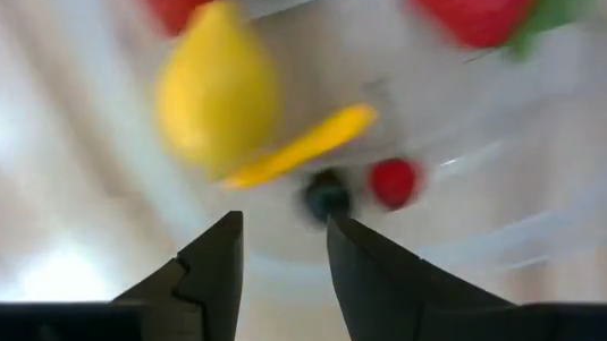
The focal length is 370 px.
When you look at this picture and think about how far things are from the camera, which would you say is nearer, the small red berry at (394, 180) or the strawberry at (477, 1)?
the strawberry

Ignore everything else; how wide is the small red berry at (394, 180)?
approx. 2.5 centimeters

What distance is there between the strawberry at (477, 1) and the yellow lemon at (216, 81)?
approx. 10.2 centimeters

